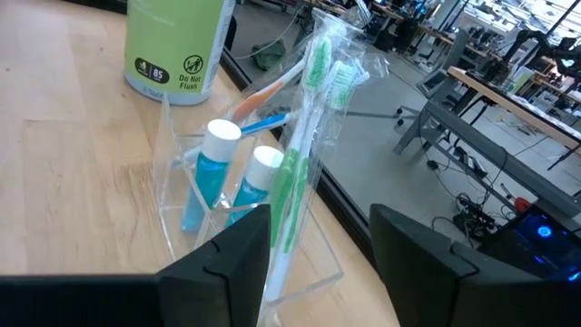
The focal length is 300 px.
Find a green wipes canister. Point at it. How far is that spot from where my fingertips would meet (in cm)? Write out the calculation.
Where the fingertips would meet: pixel (321, 216), depth ≈ 10.9 cm
Green wipes canister: pixel (176, 27), depth ≈ 29.9 cm
Ahead = object depth - fingertip depth = 29.9 - 10.9 = 19.0 cm
Right of the fingertips ≈ -12.9 cm
Down from the fingertips ≈ -15.9 cm
Distance = √(ahead² + right² + down²) = √(19.0² + (-12.9)² + (-15.9)²) = 27.9 cm
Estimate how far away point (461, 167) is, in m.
2.421
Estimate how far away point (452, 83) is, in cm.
244.7
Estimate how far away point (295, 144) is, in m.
0.172
